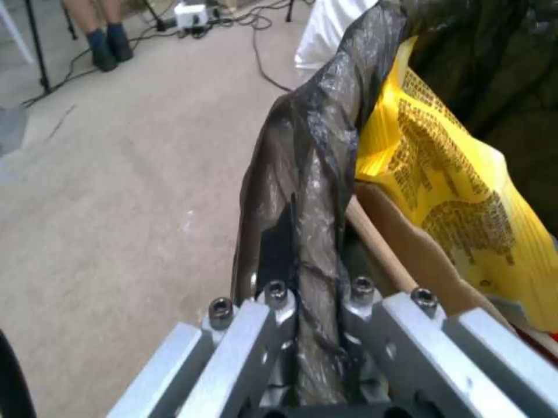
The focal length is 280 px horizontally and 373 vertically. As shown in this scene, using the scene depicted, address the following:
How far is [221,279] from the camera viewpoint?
65.4 centimetres

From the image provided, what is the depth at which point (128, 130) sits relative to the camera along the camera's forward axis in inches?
41.62

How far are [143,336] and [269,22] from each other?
1368 mm

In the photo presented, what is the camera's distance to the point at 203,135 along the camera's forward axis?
0.99 meters

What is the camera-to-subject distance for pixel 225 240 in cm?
71.8

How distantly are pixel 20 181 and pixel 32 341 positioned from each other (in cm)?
54.7

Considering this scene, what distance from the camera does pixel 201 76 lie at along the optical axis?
49.28 inches

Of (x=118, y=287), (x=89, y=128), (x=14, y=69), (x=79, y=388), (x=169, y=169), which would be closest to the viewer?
(x=79, y=388)

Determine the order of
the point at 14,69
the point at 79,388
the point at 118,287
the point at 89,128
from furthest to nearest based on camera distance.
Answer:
1. the point at 14,69
2. the point at 89,128
3. the point at 118,287
4. the point at 79,388

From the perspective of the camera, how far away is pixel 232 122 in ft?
3.35

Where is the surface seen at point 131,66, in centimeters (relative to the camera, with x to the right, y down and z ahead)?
(-71.8, -53.7, 139.0)

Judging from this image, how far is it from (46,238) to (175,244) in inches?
15.22

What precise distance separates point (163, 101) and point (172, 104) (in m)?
0.06

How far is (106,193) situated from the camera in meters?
0.87

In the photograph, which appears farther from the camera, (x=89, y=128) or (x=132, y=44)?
(x=132, y=44)

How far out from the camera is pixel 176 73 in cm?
129.3

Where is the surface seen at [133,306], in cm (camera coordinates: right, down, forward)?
(-32.3, 15.8, 63.6)

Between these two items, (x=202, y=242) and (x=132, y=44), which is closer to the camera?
(x=202, y=242)

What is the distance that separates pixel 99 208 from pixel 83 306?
0.26 metres

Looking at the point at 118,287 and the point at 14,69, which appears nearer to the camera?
the point at 118,287

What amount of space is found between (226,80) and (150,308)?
2.695 ft

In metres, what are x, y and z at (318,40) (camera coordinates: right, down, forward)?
(0.103, -0.330, 0.726)

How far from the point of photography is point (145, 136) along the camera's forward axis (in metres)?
1.02
